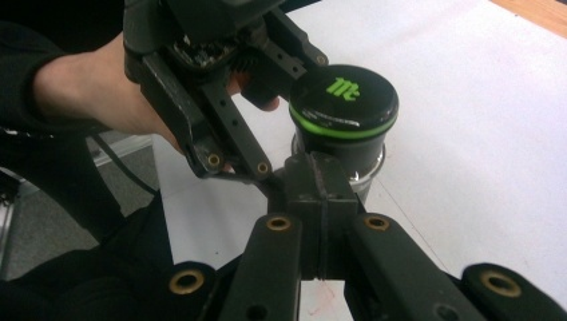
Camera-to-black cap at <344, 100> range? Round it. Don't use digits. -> Eleven centimetres.
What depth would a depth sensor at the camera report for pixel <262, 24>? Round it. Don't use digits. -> Fourteen centimetres.
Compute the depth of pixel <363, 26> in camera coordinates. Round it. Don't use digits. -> Forty-two centimetres.
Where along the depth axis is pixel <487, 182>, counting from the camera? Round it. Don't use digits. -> Twenty-six centimetres.
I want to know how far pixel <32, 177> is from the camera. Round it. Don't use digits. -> Thirty-six centimetres.
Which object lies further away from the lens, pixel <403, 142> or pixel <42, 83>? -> Pixel <403, 142>.
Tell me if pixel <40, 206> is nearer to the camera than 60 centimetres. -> No.
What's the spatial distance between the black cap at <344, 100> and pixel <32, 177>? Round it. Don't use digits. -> Forty-two centimetres.
